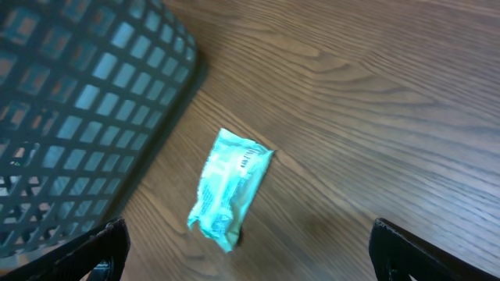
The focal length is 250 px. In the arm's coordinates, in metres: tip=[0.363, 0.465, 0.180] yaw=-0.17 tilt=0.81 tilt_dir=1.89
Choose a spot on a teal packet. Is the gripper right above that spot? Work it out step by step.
Teal packet: pixel (237, 164)
Spot straight below the gripper: (329, 217)
Gap right in the picture ≈ -0.093 m
Gap up in the picture ≈ 0.057 m
Picture right, in the arm's axes = (cos(yaw), sin(yaw)) = (cos(-0.17), sin(-0.17)) = (0.986, -0.169)
Picture up, in the arm's axes = (-sin(yaw), cos(yaw)) = (0.169, 0.986)
Move = gap right × picture right + gap up × picture up = -0.093 × (0.986, -0.169) + 0.057 × (0.169, 0.986) = (-0.082, 0.072) m
New position = tip + move = (0.363, 0.465) + (-0.082, 0.072) = (0.281, 0.537) m
Distance to move = √((-0.082)² + 0.072²) = 0.109 m
Lined up (within 0.02 m)? 0.109 ≥ 0.02, so no
